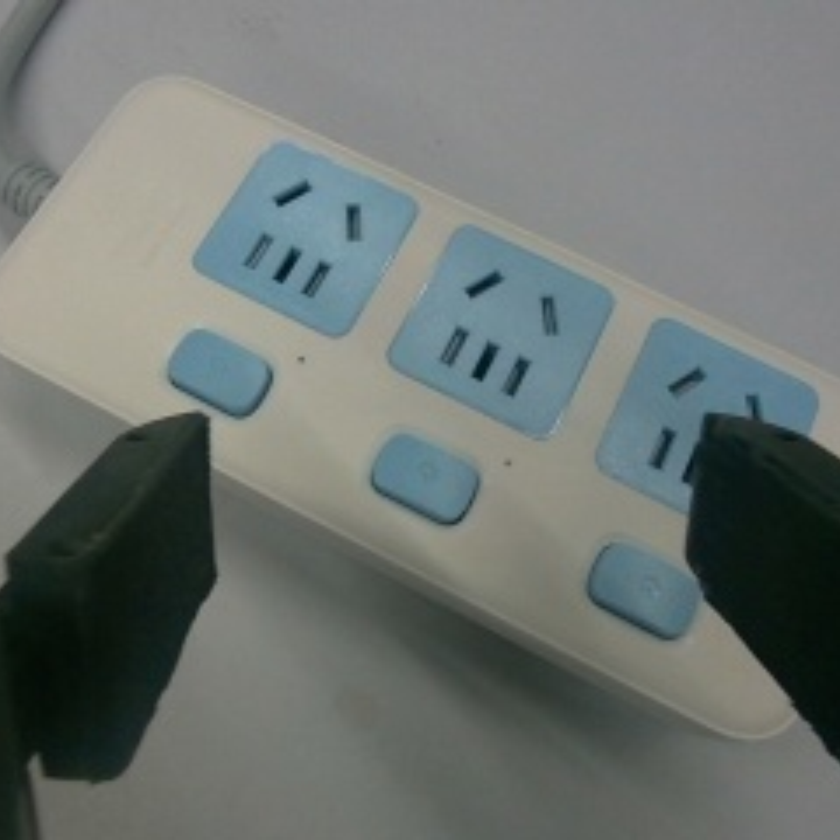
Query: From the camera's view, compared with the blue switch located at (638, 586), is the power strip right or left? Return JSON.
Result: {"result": "left"}
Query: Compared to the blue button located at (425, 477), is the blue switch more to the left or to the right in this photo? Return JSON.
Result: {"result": "right"}
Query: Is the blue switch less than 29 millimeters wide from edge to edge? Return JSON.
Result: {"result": true}
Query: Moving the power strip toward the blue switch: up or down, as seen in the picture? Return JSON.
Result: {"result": "down"}
